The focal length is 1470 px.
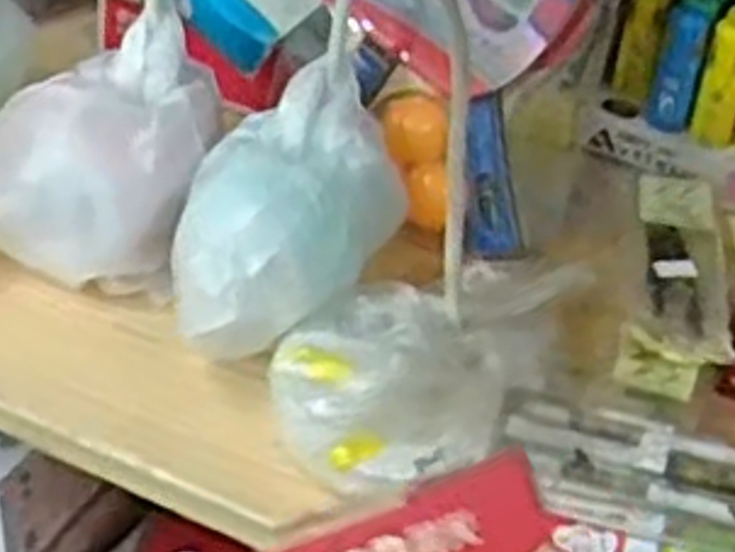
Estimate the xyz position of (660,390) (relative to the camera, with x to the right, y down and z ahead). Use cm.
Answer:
(14.1, 5.5, 70.7)

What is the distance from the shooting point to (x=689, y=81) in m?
0.900

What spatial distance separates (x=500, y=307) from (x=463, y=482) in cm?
41.3

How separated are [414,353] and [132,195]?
0.167m

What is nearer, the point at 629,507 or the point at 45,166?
the point at 629,507

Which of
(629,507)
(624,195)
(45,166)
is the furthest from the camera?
(624,195)

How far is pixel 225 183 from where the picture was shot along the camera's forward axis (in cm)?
74.2

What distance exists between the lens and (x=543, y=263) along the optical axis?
821 millimetres

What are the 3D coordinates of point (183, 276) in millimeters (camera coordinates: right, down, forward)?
(-90, -1, 734)

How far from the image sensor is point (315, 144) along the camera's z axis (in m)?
0.767

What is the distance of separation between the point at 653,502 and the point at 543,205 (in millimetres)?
241

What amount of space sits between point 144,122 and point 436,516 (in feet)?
1.412

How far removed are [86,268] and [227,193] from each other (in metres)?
0.088

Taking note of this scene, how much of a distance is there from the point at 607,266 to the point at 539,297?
0.138 feet

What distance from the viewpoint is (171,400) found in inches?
31.14

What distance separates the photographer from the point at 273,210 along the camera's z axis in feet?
2.352

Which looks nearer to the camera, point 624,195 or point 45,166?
point 45,166

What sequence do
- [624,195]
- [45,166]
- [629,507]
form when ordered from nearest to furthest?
1. [629,507]
2. [45,166]
3. [624,195]

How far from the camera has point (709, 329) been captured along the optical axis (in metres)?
0.733

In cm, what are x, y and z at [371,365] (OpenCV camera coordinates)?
(0.2, 4.2, 70.4)

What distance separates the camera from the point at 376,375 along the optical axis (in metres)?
0.698

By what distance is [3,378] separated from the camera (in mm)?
812
